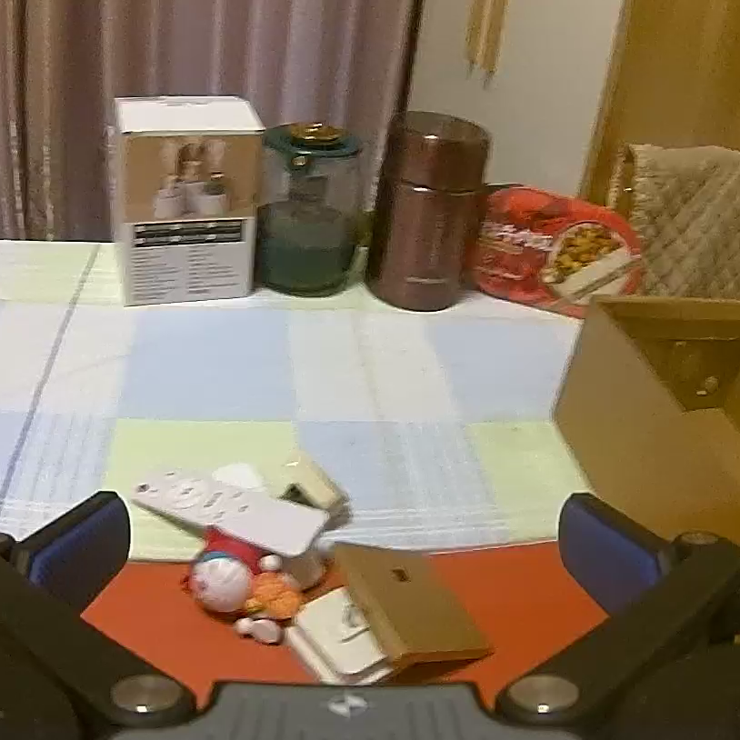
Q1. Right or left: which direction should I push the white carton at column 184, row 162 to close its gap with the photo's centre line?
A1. Right.

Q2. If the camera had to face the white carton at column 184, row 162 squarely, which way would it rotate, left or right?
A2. Left.

